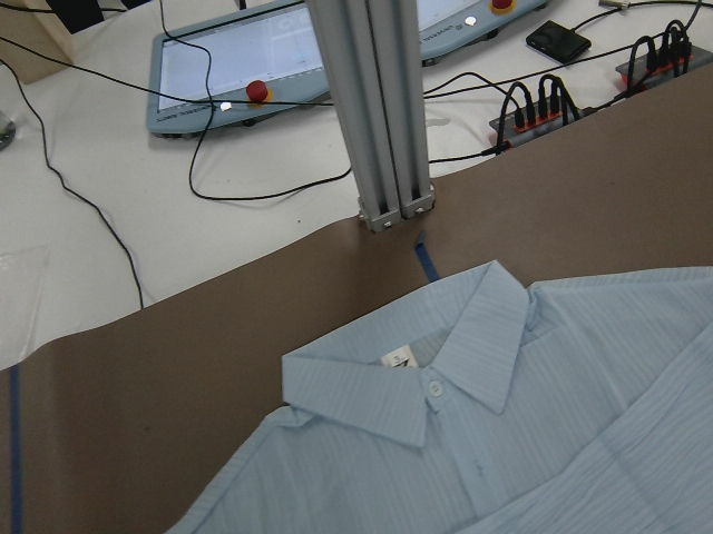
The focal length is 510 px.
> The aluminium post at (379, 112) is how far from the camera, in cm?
36.5 centimetres
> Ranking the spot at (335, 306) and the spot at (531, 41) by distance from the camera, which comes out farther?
the spot at (531, 41)
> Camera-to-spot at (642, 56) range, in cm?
63.9 centimetres
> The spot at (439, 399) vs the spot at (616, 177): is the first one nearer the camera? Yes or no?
yes
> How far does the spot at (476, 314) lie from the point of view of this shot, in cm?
43.4 centimetres
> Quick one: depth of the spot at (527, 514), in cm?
35.4 centimetres
